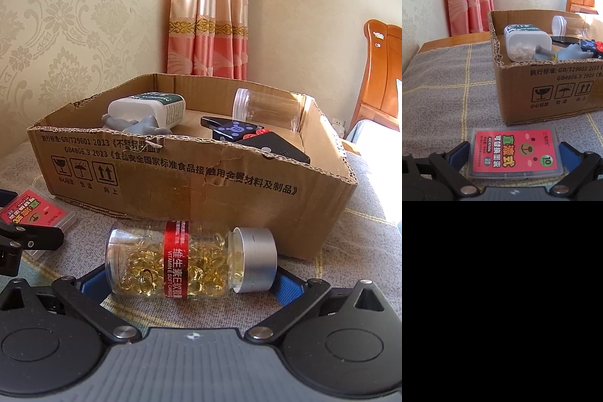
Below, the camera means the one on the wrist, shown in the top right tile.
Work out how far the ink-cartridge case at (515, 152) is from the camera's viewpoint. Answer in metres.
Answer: about 0.141 metres
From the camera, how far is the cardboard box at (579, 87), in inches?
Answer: about 5.7 inches
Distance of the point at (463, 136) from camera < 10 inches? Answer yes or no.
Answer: yes
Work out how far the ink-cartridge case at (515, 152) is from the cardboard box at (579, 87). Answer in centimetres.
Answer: about 9.1 centimetres
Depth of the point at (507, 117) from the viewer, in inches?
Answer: about 6.3 inches
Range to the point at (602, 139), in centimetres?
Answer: about 15.2 centimetres
